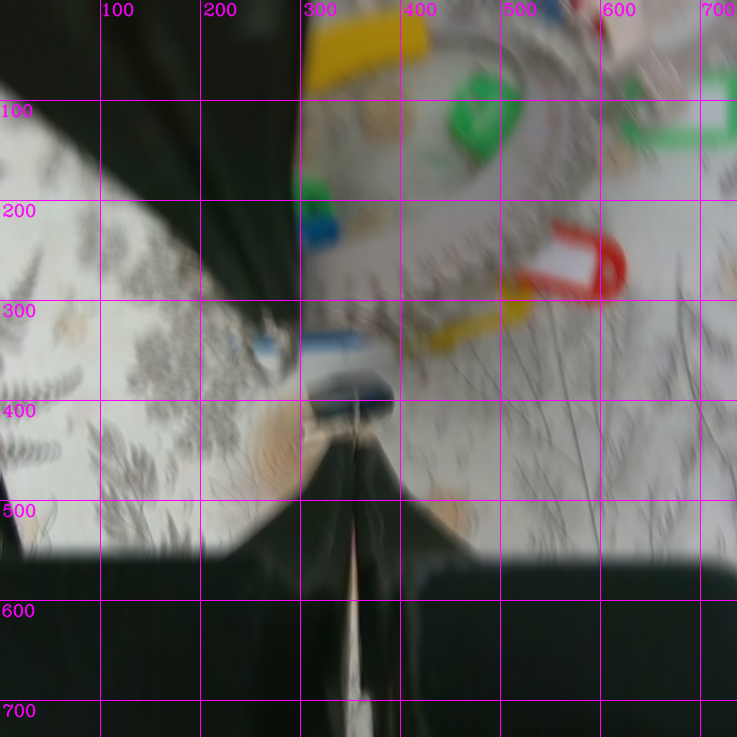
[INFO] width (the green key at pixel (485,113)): 2.2 cm
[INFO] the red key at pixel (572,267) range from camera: 20.3 cm
